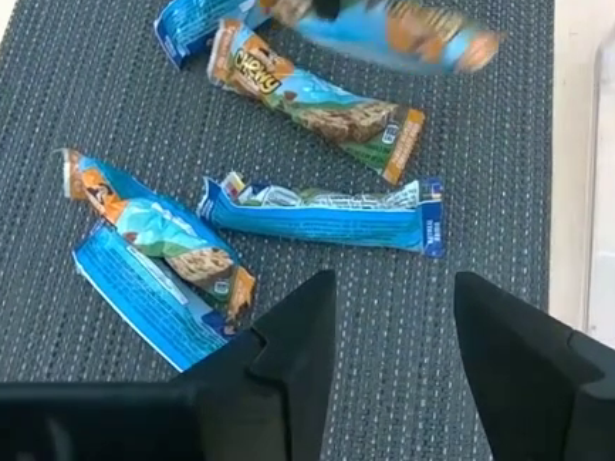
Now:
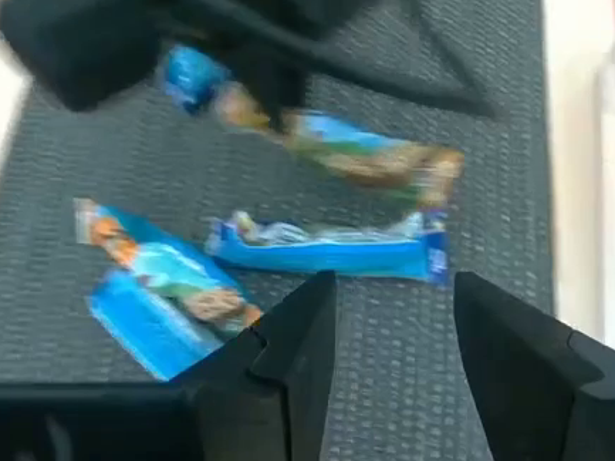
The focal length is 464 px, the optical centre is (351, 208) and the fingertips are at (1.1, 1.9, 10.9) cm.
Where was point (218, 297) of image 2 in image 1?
[206, 258]
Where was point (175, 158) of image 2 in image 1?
[162, 113]
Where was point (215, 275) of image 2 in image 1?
[203, 235]
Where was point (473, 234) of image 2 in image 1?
[470, 207]
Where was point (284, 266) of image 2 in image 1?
[275, 230]
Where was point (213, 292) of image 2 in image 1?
[202, 253]
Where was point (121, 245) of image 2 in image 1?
[105, 200]
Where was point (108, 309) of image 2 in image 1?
[91, 266]
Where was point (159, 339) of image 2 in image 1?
[144, 299]
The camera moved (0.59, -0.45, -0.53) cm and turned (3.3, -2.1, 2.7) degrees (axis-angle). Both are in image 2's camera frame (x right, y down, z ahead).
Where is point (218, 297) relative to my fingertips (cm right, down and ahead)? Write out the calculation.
Same point in image 1: (206, 258)
Lens distortion: small
With the camera's turn undone = (206, 258) rotated by (-3.3, 2.1, -2.7) degrees = (226, 291)
Parallax in x = 226 - 218 = 8 px, too small to triangulate
Depth by eye ≈ 23.8 cm
Right of the camera = (x - centre x) * depth / focal length = (218 - 351) * 23.8 / 464 = -6.8 cm
Down from the camera = (y - centre y) * depth / focal length = (297 - 208) * 23.8 / 464 = 4.6 cm
From the fingertips = (right, down, depth) - fingertips = (-6.8, 4.6, 23.8) - (1.1, 1.9, 10.9) = (-7.9, 2.7, 12.9) cm
If I closed now, would that point be between the fingertips? no
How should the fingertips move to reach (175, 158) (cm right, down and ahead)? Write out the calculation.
Same point in image 1: (162, 113)
Lens distortion: small
With the camera's turn undone = (162, 113) rotated by (-3.3, 2.1, -2.7) degrees = (180, 150)
Parallax in y = 150 - 158 = -8 px, too small to triangulate
Depth by eye ≈ 29.8 cm
Right of the camera = (x - centre x) * depth / focal length = (175 - 351) * 29.8 / 464 = -11.3 cm
Down from the camera = (y - centre y) * depth / focal length = (158 - 208) * 29.8 / 464 = -3.2 cm
From the fingertips = (right, down, depth) - fingertips = (-11.3, -3.2, 29.8) - (1.1, 1.9, 10.9) = (-12.4, -5.1, 18.9) cm
If I closed now, would that point be between the fingertips? no
